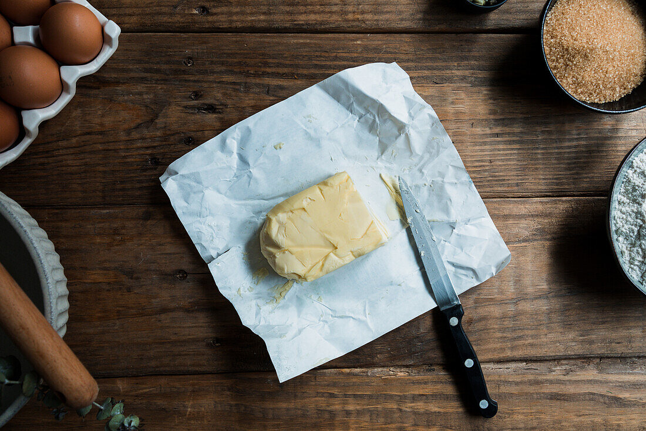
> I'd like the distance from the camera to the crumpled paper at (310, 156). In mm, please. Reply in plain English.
Measured from the camera, the crumpled paper at (310, 156) is 420 millimetres away.
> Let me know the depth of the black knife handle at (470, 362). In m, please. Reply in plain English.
The distance between the lens and the black knife handle at (470, 362) is 0.41 metres.
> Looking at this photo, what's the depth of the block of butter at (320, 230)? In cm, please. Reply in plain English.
In this image, the depth of the block of butter at (320, 230) is roughly 39 centimetres.
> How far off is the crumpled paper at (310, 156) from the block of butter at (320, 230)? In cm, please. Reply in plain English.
In the real scene, the block of butter at (320, 230) and the crumpled paper at (310, 156) are separated by 7 centimetres, point to point.
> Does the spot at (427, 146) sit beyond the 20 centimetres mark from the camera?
yes
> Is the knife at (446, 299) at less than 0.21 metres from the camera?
no
